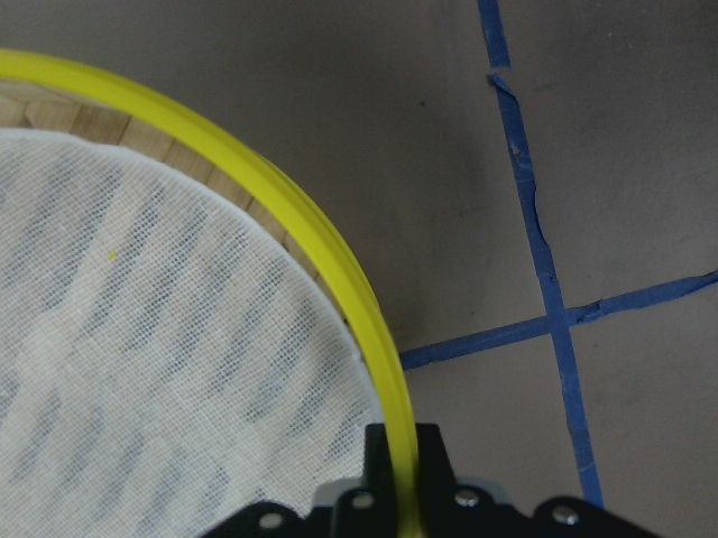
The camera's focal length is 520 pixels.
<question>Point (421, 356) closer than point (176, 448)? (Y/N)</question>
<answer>N</answer>
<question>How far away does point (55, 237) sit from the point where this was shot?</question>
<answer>Approximately 15.6 centimetres</answer>
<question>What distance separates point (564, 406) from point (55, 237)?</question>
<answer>Approximately 25.1 centimetres</answer>
